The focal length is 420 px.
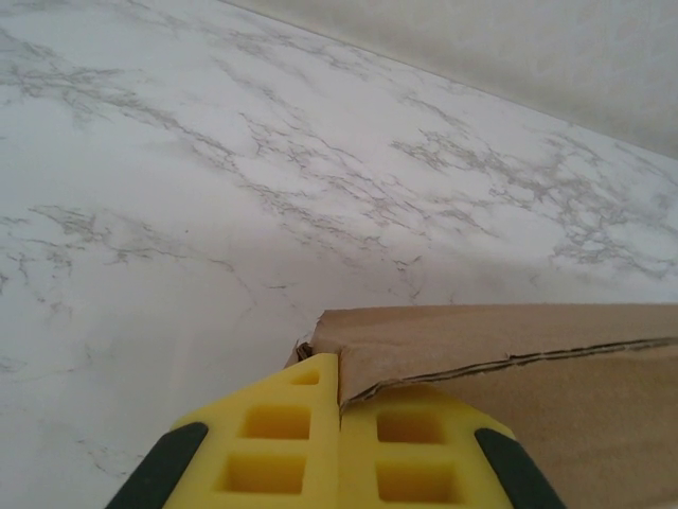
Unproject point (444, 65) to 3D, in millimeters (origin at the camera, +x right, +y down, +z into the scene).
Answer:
(148, -259, 571)

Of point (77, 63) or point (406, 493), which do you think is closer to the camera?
point (406, 493)

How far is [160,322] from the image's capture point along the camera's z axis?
9.96 inches

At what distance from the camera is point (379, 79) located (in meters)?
0.493

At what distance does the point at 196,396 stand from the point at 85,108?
0.802 ft

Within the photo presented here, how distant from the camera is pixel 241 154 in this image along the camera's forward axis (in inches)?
13.88

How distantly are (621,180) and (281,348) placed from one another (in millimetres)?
539

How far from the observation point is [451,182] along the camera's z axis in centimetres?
42.8

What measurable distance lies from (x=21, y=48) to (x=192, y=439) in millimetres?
412

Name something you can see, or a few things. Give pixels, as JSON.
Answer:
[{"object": "box", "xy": [530, 362]}]

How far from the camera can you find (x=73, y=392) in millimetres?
218

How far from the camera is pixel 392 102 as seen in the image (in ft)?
1.556

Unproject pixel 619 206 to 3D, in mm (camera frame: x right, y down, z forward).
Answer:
(357, -59, 520)

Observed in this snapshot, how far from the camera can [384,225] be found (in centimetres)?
36.2

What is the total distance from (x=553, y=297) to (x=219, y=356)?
0.304m

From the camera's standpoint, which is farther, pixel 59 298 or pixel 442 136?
pixel 442 136

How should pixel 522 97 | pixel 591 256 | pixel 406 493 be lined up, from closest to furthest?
pixel 406 493 < pixel 591 256 < pixel 522 97

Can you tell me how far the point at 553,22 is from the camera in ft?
1.711
